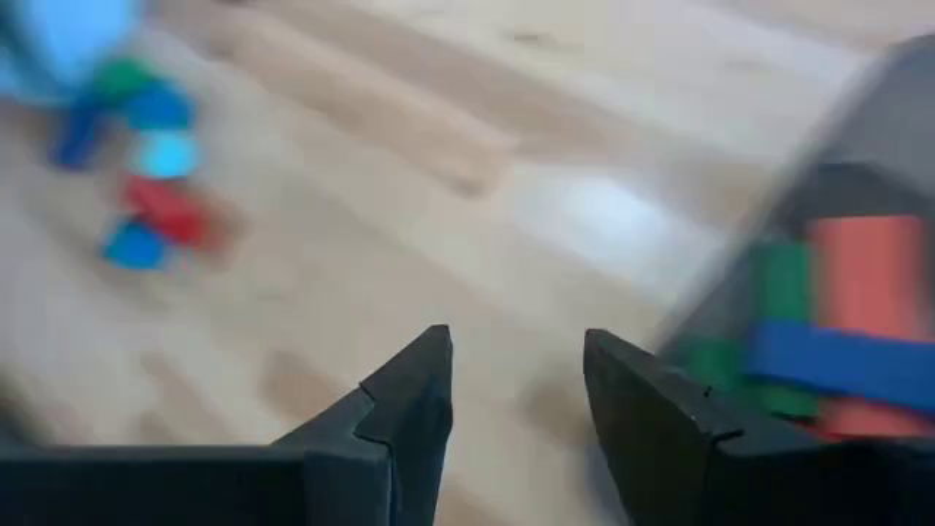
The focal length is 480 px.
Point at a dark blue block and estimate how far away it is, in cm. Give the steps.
Position in the image: (79, 138)
Endpoints: (66, 168), (95, 99)
Size in pixels = √((95 - 66)² + (168 - 99)²) = 75 px
Physical size ≈ 6.3 cm
Distance = focal length × physical size / size in pixels = 480 × 6.3 / 75 = 40.3 cm
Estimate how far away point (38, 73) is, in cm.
36.9
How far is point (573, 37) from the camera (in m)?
0.28
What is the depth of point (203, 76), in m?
0.37
